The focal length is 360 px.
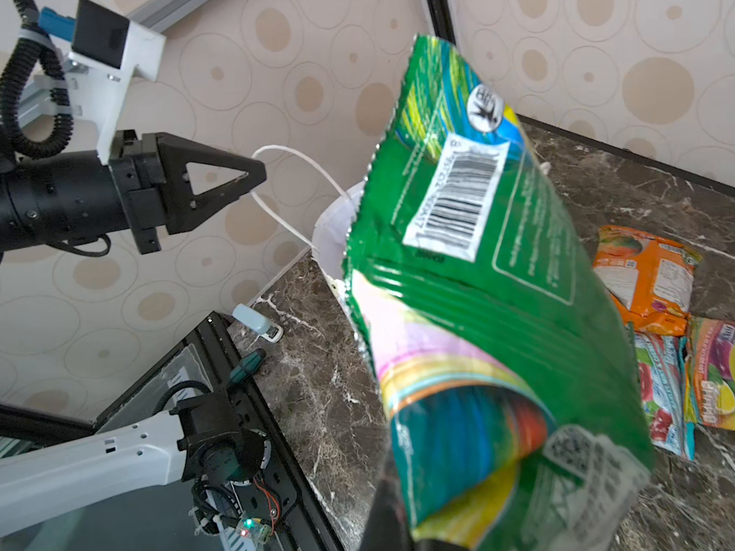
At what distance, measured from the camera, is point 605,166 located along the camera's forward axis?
1.910 feet

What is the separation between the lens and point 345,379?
0.597 meters

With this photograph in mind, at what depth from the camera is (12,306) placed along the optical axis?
610mm

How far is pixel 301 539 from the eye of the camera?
50.9cm

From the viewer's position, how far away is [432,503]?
6.5cm

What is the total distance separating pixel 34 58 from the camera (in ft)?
0.795

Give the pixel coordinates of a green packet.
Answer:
(469, 281)

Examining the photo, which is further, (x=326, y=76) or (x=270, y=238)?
(x=270, y=238)

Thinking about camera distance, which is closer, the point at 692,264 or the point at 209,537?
the point at 692,264

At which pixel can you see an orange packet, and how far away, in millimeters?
[646,281], 427 millimeters

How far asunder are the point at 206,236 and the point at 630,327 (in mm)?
704

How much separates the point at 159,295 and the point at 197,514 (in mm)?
350

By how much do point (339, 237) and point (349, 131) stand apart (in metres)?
0.417

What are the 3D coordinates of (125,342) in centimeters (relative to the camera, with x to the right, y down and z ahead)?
(-43.5, 11.2, 73.6)

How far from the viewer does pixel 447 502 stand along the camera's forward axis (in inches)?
2.58

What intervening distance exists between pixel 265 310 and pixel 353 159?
1.163 ft

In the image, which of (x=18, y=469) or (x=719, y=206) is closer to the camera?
(x=18, y=469)

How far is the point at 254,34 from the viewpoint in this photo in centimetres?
58.7

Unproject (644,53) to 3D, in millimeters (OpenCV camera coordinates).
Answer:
(415, -312, 475)
